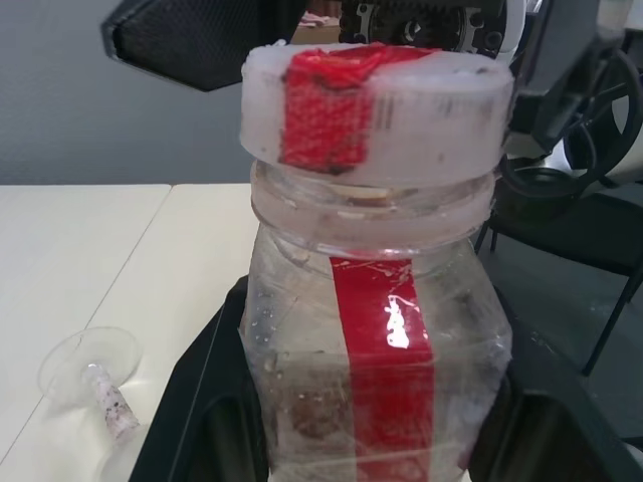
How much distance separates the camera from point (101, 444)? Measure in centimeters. Roughly 27.9 centimeters from the viewpoint.
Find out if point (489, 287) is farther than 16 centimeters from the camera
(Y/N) N
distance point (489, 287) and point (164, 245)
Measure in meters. It's about 0.474 meters.
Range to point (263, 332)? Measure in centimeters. 6.1 centimeters.
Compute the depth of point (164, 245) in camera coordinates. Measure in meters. Maybe 0.486 meters.
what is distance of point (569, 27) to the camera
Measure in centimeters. Roughly 7.0 centimeters.
